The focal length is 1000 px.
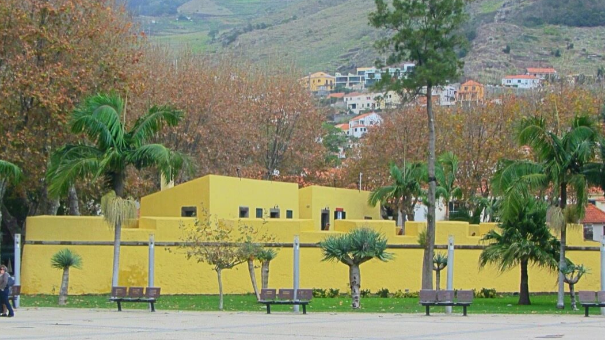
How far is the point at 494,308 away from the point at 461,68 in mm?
11564

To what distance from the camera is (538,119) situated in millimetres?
30884

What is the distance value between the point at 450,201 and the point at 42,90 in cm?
2816

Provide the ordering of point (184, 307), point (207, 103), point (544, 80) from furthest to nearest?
point (544, 80)
point (207, 103)
point (184, 307)

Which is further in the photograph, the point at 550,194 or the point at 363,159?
the point at 363,159

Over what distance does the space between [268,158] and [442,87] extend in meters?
19.6

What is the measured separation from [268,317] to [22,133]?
14.0 metres

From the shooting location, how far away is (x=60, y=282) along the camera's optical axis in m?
37.0

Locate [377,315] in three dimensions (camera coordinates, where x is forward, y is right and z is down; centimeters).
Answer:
(2725, 205, 399)

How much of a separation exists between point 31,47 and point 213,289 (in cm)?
1176

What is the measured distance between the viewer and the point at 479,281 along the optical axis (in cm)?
4333

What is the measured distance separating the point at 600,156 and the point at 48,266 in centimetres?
2051

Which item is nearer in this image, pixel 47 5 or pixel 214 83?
pixel 47 5

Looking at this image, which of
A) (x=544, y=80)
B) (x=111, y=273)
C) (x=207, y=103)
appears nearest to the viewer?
(x=111, y=273)

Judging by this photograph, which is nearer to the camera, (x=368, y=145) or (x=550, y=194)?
(x=550, y=194)

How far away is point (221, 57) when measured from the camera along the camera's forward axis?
64766 millimetres

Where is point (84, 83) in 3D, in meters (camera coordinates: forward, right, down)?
(35.68, -7.79, -3.10)

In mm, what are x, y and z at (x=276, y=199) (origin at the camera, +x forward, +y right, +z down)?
(44420, -1179, 1308)

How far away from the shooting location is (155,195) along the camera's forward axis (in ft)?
141

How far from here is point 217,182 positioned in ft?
132

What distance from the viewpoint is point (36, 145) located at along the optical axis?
36.4 meters

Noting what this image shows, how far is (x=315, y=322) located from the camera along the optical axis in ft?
79.4

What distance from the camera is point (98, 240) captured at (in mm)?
37763
